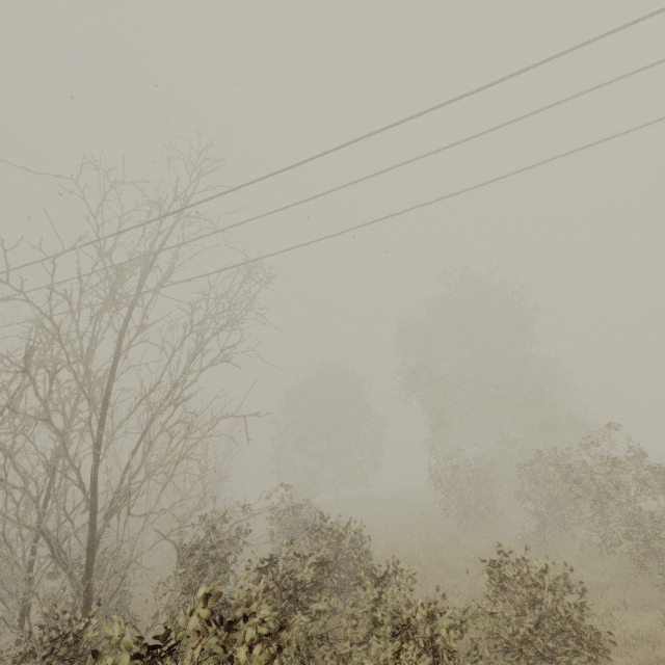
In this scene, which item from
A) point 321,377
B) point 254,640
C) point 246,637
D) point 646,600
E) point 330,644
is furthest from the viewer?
point 321,377

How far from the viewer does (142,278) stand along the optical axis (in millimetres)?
9711

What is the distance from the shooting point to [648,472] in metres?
9.26

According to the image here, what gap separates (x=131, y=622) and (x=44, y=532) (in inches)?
254

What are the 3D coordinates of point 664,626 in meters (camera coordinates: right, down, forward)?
(7.63, 6.75, 7.64)

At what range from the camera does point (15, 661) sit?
533 cm

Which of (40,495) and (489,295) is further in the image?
(489,295)

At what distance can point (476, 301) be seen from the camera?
26.2 m

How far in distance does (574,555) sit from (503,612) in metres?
8.24

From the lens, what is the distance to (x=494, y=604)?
20.7 ft

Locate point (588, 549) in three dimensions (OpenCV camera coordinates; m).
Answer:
(9.02, 7.63, 11.70)

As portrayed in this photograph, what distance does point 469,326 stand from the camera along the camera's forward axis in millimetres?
25594

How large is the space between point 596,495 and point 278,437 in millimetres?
31567

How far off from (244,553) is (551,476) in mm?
16528

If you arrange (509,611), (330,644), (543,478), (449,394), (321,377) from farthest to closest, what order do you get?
(321,377), (449,394), (543,478), (330,644), (509,611)

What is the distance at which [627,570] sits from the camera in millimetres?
9766

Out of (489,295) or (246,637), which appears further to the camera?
(489,295)

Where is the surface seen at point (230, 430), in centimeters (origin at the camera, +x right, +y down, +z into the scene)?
(-783, 752, 2545)

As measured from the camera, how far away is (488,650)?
5.90 m

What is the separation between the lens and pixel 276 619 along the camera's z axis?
5840 millimetres

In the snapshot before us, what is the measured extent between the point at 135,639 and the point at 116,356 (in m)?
6.71

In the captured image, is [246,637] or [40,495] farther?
[40,495]

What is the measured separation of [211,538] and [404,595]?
541cm
